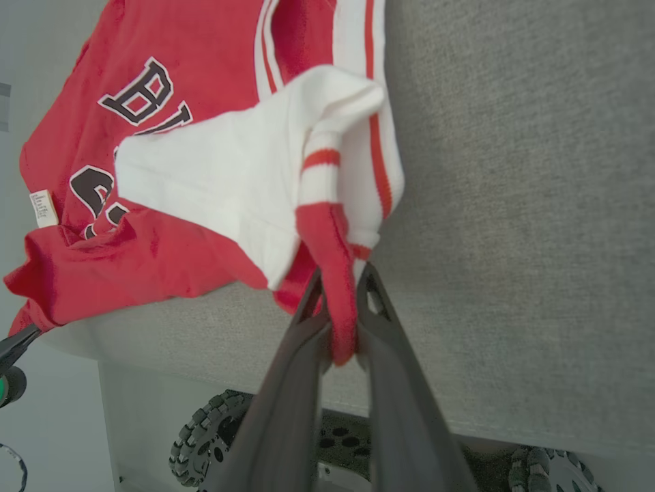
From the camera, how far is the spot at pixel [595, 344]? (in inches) 3.9
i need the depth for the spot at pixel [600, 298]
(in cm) 9.4
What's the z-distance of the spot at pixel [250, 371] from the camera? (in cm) 21.0
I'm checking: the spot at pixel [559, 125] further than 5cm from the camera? Yes.
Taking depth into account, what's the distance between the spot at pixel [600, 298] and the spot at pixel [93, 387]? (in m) 1.253
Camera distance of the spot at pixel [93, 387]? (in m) 0.993
